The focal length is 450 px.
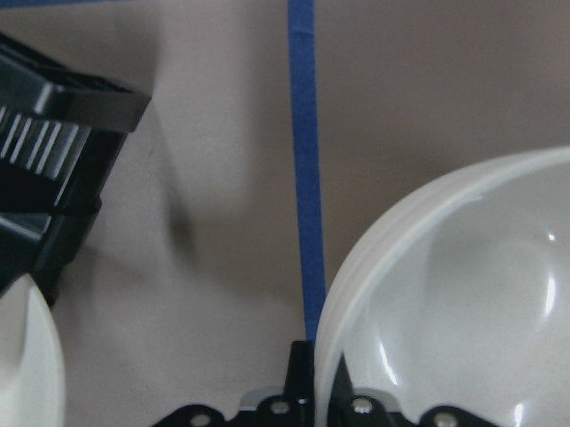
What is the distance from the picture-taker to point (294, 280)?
7.54 inches

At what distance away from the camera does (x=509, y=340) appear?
206mm

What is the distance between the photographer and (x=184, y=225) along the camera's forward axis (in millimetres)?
182

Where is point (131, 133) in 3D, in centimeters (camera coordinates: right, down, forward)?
(-6.0, -3.1, 17.3)

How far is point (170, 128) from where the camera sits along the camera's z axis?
173 mm

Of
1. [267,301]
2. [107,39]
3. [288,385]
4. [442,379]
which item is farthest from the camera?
[442,379]

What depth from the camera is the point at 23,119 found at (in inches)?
5.15

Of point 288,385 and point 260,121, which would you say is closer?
point 288,385

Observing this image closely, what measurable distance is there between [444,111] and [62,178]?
0.143 m

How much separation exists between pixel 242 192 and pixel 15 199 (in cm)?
8.1

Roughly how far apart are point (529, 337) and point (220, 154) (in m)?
0.159

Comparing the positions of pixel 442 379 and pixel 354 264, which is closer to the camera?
pixel 354 264

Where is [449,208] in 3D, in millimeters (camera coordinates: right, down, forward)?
(64, -2, 176)

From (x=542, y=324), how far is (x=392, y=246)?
0.098 m

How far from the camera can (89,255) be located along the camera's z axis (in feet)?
0.598

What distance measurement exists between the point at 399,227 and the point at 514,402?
0.349ft

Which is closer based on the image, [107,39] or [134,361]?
[107,39]

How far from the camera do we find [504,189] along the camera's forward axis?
0.579 ft

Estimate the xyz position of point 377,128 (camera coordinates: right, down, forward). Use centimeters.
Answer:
(3.7, -3.4, 18.0)

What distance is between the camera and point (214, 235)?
0.605 ft

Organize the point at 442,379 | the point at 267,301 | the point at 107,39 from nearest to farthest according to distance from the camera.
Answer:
the point at 107,39, the point at 267,301, the point at 442,379

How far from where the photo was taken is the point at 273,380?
0.202m

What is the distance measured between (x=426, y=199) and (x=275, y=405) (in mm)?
104
